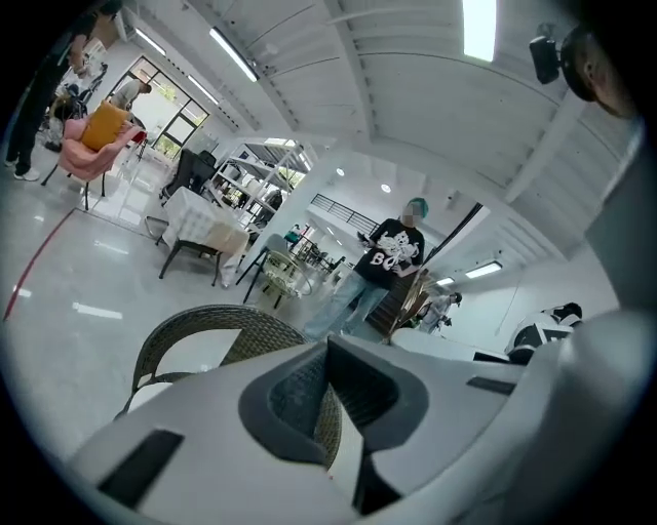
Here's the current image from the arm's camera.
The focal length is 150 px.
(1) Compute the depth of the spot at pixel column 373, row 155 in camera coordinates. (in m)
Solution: 1.88 m
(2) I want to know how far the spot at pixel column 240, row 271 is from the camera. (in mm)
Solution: 1880 mm
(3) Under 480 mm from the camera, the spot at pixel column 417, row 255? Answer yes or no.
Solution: no
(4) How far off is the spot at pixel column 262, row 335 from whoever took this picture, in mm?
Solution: 412 mm
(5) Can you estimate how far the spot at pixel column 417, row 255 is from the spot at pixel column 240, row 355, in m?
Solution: 1.33 m
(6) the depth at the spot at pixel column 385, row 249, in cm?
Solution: 119 cm
